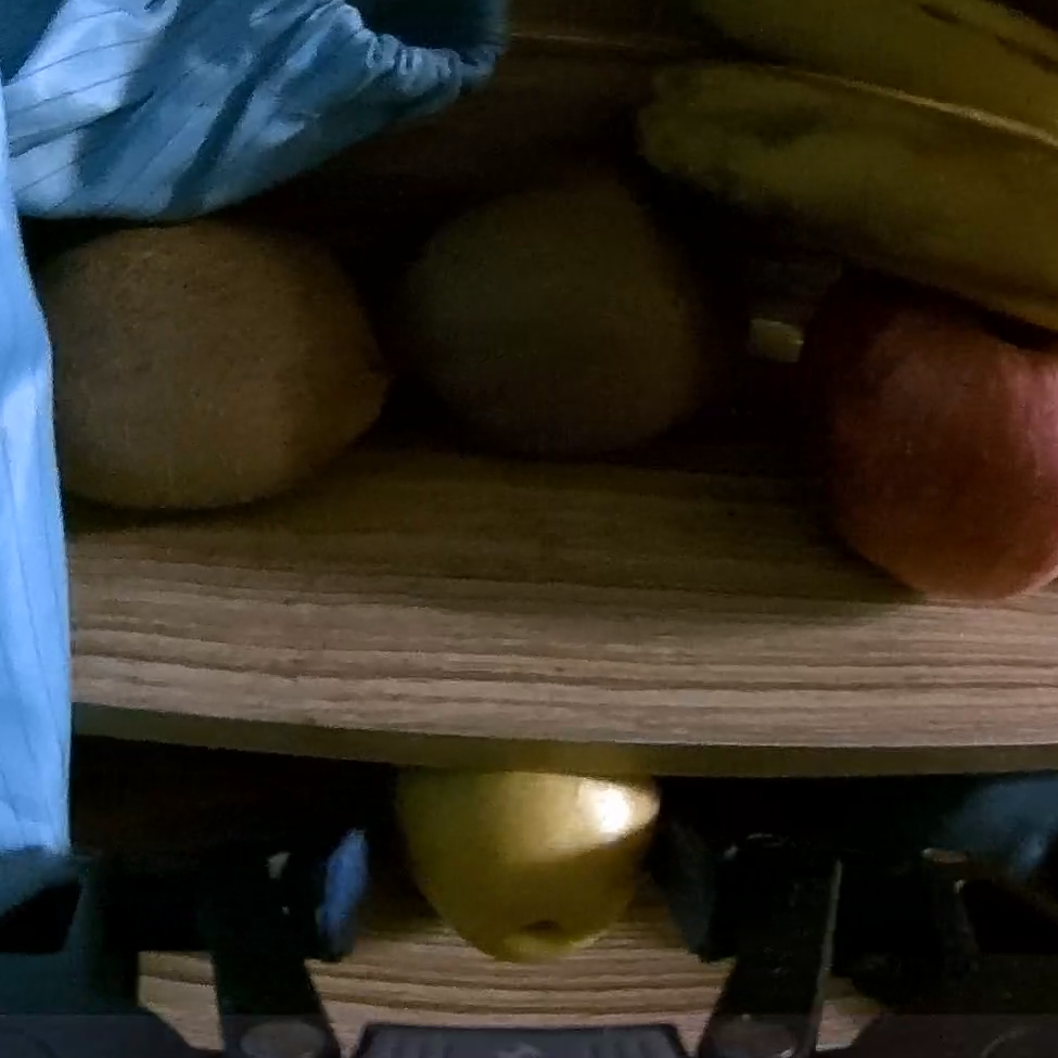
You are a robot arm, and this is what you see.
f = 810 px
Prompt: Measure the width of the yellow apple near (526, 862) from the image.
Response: About 1.5 inches.

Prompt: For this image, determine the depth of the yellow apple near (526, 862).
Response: Depth: 4.5 inches.

